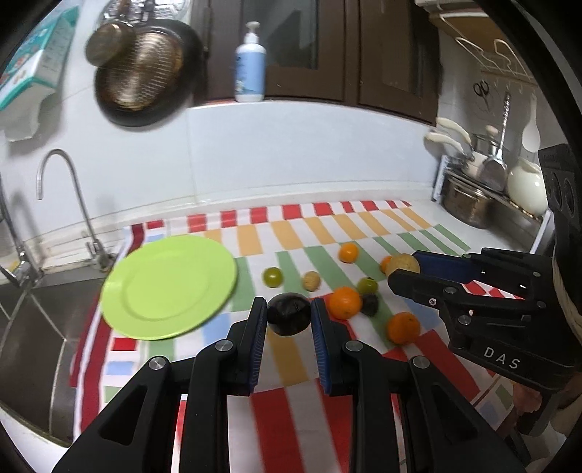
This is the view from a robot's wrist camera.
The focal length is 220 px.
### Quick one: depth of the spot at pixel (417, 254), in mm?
About 160 millimeters.

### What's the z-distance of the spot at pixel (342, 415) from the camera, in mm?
I'd say 162 millimeters.

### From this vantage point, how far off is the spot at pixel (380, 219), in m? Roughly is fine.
Approximately 0.50 meters.

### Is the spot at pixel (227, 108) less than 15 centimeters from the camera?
no

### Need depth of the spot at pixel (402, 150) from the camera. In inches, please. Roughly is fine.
I'd say 21 inches.

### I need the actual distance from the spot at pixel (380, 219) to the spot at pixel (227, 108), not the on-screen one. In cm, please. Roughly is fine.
Best guess: 41 centimeters.

